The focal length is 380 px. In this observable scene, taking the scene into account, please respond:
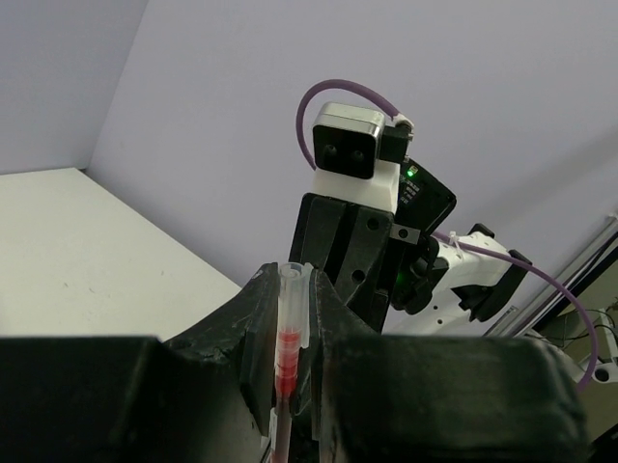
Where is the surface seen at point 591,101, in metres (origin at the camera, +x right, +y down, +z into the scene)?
(0.468, -0.221, 0.621)

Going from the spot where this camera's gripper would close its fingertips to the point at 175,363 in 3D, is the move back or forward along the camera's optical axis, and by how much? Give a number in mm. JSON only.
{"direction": "back", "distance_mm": 107}

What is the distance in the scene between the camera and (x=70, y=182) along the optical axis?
82.7cm

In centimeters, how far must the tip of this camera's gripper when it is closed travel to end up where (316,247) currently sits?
8.0

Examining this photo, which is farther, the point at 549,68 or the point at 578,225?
the point at 578,225

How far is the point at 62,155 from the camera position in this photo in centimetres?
84.1

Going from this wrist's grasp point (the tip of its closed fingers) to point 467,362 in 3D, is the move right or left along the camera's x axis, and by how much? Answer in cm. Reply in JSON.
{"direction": "right", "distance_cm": 2.0}

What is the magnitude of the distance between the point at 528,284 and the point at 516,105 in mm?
335

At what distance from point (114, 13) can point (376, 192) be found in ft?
2.48

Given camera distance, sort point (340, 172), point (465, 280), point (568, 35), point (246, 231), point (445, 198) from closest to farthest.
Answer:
point (340, 172) → point (445, 198) → point (465, 280) → point (568, 35) → point (246, 231)

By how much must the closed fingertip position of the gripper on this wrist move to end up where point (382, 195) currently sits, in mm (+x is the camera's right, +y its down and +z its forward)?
(54, -42, 95)

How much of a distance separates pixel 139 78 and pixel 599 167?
3.025 ft

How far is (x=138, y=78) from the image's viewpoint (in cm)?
83.2

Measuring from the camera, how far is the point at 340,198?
0.822 feet

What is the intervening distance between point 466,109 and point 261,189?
1.424 ft

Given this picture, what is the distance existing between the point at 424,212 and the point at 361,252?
10.7cm

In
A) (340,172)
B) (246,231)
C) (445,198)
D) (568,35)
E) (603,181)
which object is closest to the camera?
(340,172)

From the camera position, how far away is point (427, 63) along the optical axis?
67.4 centimetres

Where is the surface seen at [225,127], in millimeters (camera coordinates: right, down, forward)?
(-179, -229, 811)

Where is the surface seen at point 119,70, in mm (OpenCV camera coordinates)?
(-418, -362, 828)

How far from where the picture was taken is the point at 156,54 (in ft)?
2.65

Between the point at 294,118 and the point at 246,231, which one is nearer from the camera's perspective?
the point at 294,118

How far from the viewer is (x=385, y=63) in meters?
0.69

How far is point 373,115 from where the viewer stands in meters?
0.23

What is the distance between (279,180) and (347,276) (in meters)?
0.61

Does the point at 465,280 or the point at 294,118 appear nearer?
the point at 465,280

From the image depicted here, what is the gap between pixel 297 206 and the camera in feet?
2.67
